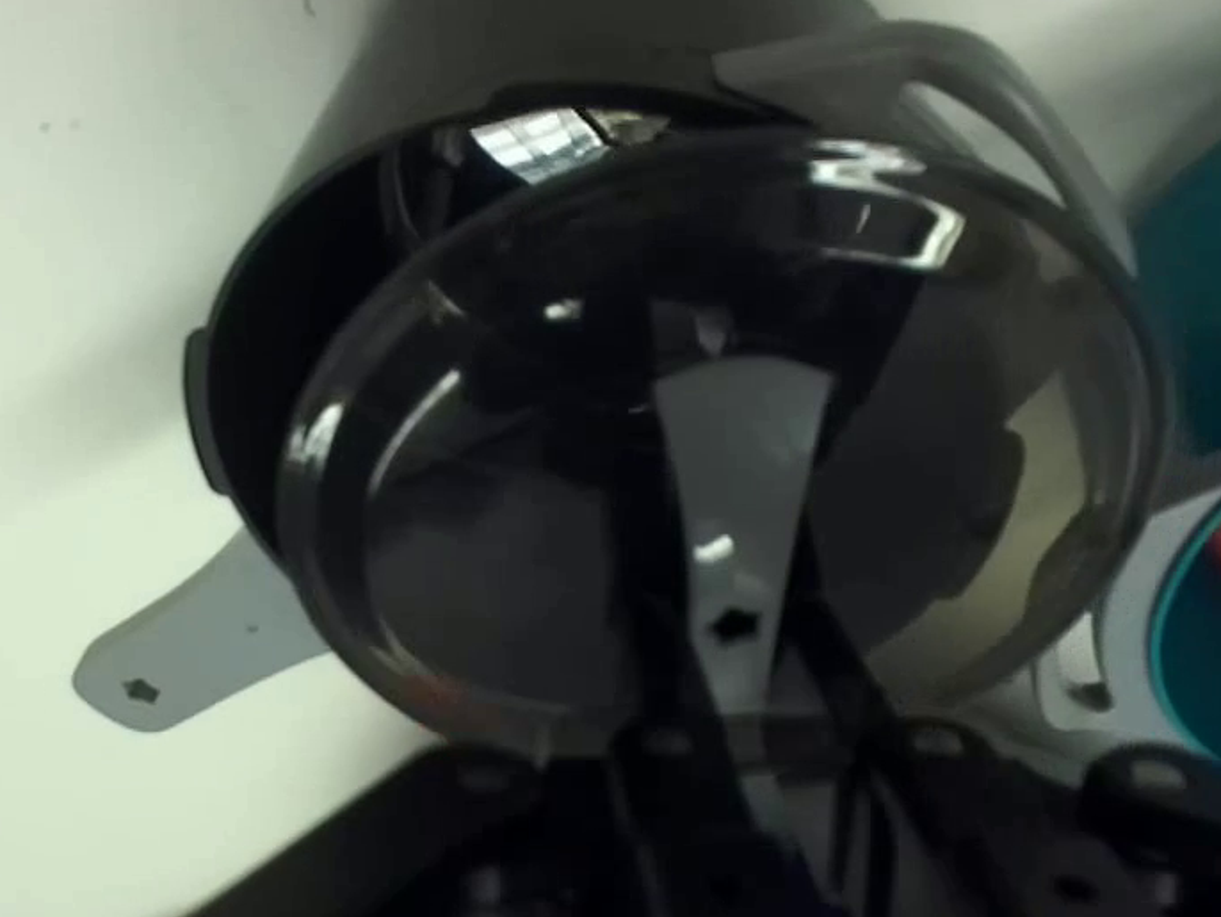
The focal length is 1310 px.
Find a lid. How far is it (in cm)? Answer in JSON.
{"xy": [752, 381], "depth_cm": 15.5}
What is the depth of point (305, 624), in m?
0.236
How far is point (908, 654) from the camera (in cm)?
18.6
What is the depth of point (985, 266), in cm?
14.8
